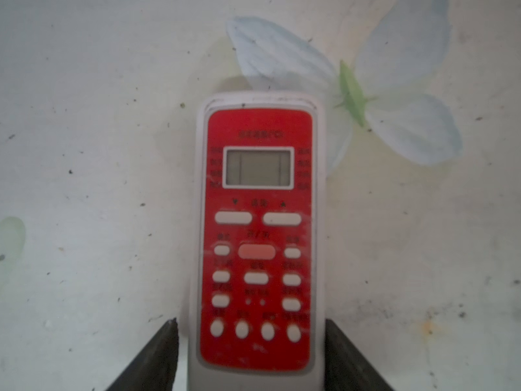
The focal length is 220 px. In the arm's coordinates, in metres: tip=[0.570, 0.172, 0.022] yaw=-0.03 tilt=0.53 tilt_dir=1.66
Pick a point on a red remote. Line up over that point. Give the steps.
Red remote: pixel (258, 203)
Spot straight below the gripper: (245, 332)
Gap right in the picture ≈ 0.006 m
Gap up in the picture ≈ 0.051 m
Picture right, in the arm's axes = (cos(yaw), sin(yaw)) = (cos(-0.03), sin(-0.03)) = (1.000, -0.030)
Picture up, in the arm's axes = (-sin(yaw), cos(yaw)) = (0.030, 1.000)
Move = gap right × picture right + gap up × picture up = 0.006 × (1.000, -0.030) + 0.051 × (0.030, 1.000) = (0.008, 0.051) m
Target = tip + move = (0.570, 0.172) + (0.008, 0.051) = (0.578, 0.223) m
Length of the move = √(0.008² + 0.051²) = 0.052 m
Lined up before the move (within 0.02 m)? 0.052 ≥ 0.02, so no
